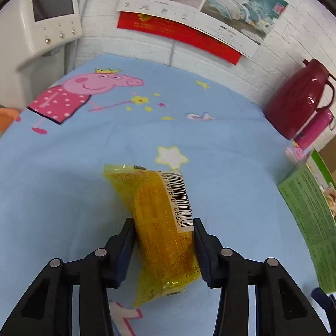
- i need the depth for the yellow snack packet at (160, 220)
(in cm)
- 9.0 cm.
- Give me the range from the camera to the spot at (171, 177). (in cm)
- 10.6 cm.
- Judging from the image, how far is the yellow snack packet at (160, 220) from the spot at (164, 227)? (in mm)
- 5 mm.
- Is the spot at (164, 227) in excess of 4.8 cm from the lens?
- Yep.
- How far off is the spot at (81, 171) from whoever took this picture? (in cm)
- 13.8 cm.
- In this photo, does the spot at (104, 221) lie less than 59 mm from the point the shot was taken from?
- Nope.
